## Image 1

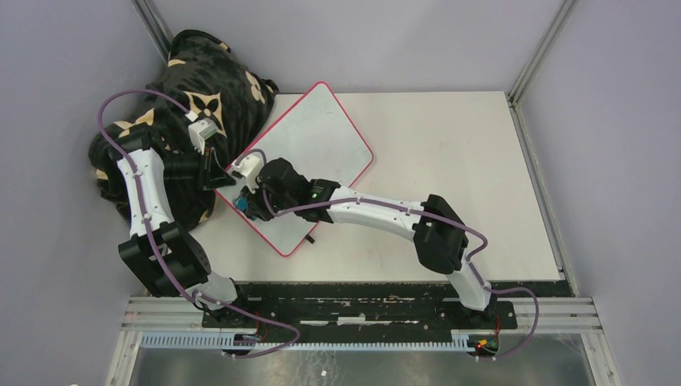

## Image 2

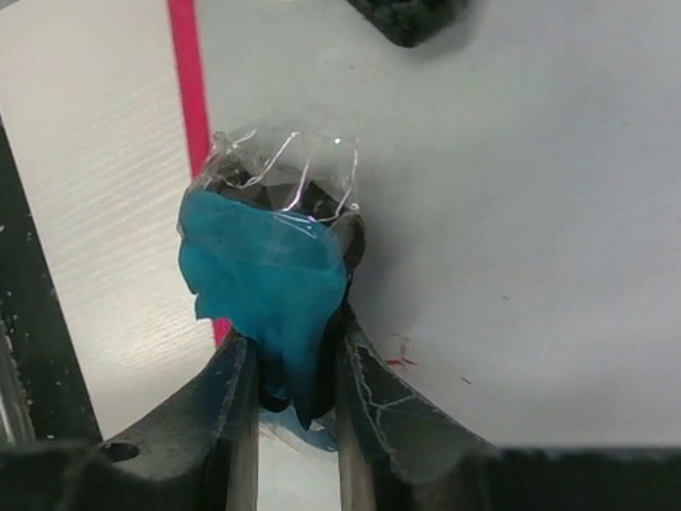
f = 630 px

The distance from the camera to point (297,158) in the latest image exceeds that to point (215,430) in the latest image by 3.9 centimeters.
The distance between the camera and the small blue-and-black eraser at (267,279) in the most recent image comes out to 11.6 centimeters.
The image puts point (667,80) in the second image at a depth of 9.3 centimeters.
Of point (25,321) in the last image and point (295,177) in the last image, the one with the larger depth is point (25,321) in the last image.
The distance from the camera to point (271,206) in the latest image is 11.4 centimeters.
